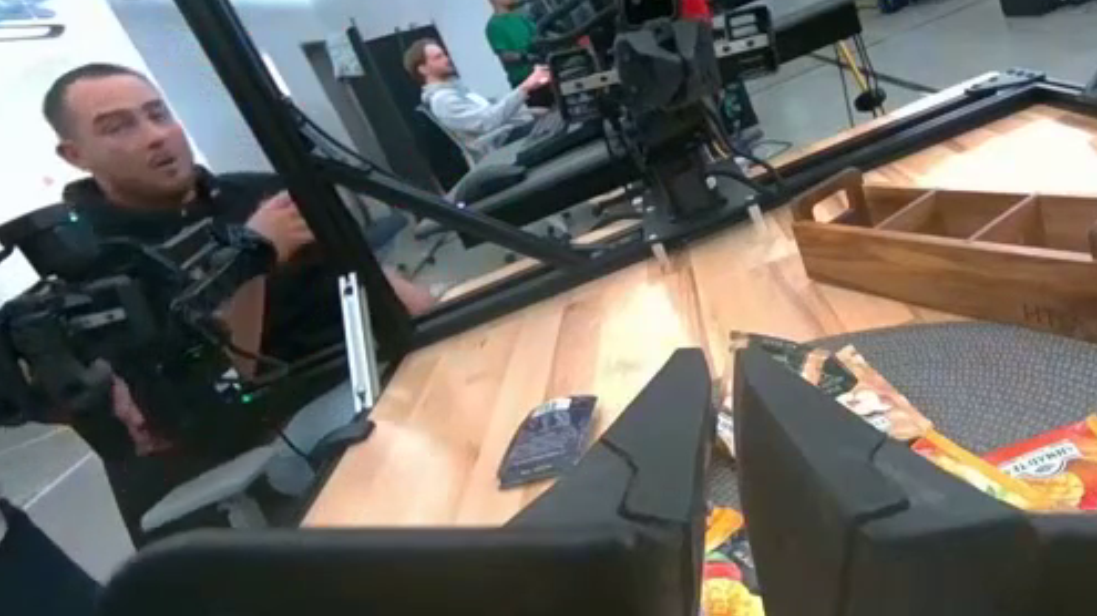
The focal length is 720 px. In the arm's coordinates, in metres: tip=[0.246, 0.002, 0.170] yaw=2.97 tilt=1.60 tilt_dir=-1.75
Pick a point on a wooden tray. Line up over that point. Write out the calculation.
Wooden tray: pixel (1062, 264)
Going straight down, the gripper lands: below the image
Offset right in the image ≈ 0.157 m
Offset up in the image ≈ 0.248 m
Image right, in the arm's axes = (cos(yaw), sin(yaw)) = (cos(2.97), sin(2.97)) = (-0.985, 0.171)
Image up, in the arm's axes = (-sin(yaw), cos(yaw)) = (-0.171, -0.985)
Move = offset right × image right + offset up × image up = 0.157 × (-0.985, 0.171) + 0.248 × (-0.171, -0.985) = (-0.197, -0.217) m
Goal = tip + move = (0.246, 0.002) + (-0.197, -0.217) = (0.049, -0.215) m
Distance to move = √((-0.197)² + (-0.217)²) = 0.293 m
Already lined up (within 0.02 m)? 0.293 ≥ 0.02, so no
